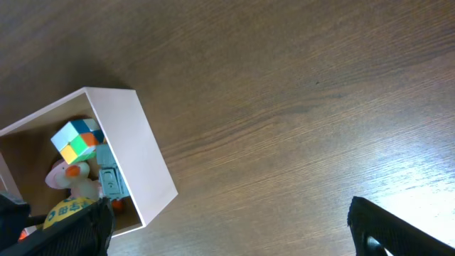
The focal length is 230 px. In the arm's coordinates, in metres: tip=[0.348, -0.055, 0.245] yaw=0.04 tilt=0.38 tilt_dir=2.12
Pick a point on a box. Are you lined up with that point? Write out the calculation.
Box: at (109, 105)
Spot straight below the gripper: (259, 134)
Offset right in the picture ≈ -0.188 m
Offset up in the picture ≈ 0.042 m
Picture right, in the arm's axes = (cos(yaw), sin(yaw)) = (cos(0.04), sin(0.04)) = (0.999, 0.040)
Picture up, in the arm's axes = (-sin(yaw), cos(yaw)) = (-0.040, 0.999)
Move = offset right * picture right + offset up * picture up = -0.188 * (0.999, 0.040) + 0.042 * (-0.040, 0.999) = (-0.189, 0.034) m
Goal = tip + move = (0.348, -0.055) + (-0.189, 0.034) = (0.159, -0.021) m
Length of the move = sqrt((-0.189)^2 + 0.034^2) = 0.192 m
Lined up (within 0.02 m)? 0.192 >= 0.02, so no
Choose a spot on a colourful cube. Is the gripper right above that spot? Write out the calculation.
Colourful cube: at (76, 139)
Spot straight below the gripper: (259, 134)
Offset right in the picture ≈ -0.271 m
Offset up in the picture ≈ -0.010 m
Picture right, in the arm's axes = (cos(yaw), sin(yaw)) = (cos(0.04), sin(0.04)) = (0.999, 0.040)
Picture up, in the arm's axes = (-sin(yaw), cos(yaw)) = (-0.040, 0.999)
Move = offset right * picture right + offset up * picture up = -0.271 * (0.999, 0.040) + (-0.010) * (-0.040, 0.999) = (-0.270, -0.021) m
Goal = tip + move = (0.348, -0.055) + (-0.270, -0.021) = (0.078, -0.076) m
Length of the move = sqrt((-0.270)^2 + (-0.021)^2) = 0.271 m
Lined up (within 0.02 m)? 0.271 >= 0.02, so no
